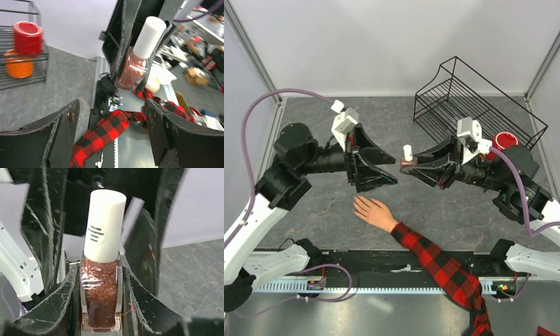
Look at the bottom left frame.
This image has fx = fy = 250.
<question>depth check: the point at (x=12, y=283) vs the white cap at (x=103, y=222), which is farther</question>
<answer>point at (x=12, y=283)</answer>
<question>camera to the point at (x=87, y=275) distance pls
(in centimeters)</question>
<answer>11.7</answer>
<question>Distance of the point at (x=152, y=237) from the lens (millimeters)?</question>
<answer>198</answer>
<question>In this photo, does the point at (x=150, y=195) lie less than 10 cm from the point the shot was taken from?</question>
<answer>No</answer>
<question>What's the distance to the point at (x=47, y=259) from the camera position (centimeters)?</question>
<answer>18.6</answer>
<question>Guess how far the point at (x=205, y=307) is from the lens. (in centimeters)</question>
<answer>66.9</answer>
